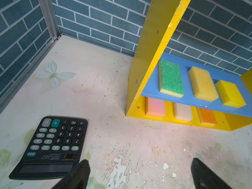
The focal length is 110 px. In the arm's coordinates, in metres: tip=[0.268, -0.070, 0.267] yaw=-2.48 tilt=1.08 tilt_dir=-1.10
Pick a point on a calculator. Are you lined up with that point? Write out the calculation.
Calculator: at (52, 145)
Going straight down, the gripper lands at: (105, 174)
Error right in the picture ≈ -0.142 m
Error up in the picture ≈ 0.059 m
Picture right, in the arm's axes = (cos(yaw), sin(yaw)) = (cos(-2.48), sin(-2.48)) = (-0.789, -0.614)
Picture up, in the arm's axes = (-sin(yaw), cos(yaw)) = (0.614, -0.789)
Move = error right * picture right + error up * picture up = -0.142 * (-0.789, -0.614) + 0.059 * (0.614, -0.789) = (0.148, 0.041) m
Target = tip + move = (0.268, -0.070) + (0.148, 0.041) = (0.416, -0.029) m
Distance to move = sqrt(0.148^2 + 0.041^2) = 0.154 m
Lined up (within 0.02 m)? 0.154 >= 0.02, so no
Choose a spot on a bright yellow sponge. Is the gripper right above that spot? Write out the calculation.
Bright yellow sponge: at (230, 92)
Going straight down, the gripper lands at: (105, 174)
Error right in the picture ≈ 0.350 m
Error up in the picture ≈ 0.207 m
Picture right, in the arm's axes = (cos(yaw), sin(yaw)) = (cos(-2.48), sin(-2.48)) = (-0.789, -0.614)
Picture up, in the arm's axes = (-sin(yaw), cos(yaw)) = (0.614, -0.789)
Move = error right * picture right + error up * picture up = 0.350 * (-0.789, -0.614) + 0.207 * (0.614, -0.789) = (-0.149, -0.378) m
Target = tip + move = (0.268, -0.070) + (-0.149, -0.378) = (0.119, -0.448) m
Distance to move = sqrt((-0.149)^2 + (-0.378)^2) = 0.406 m
Lined up (within 0.02 m)? 0.406 >= 0.02, so no
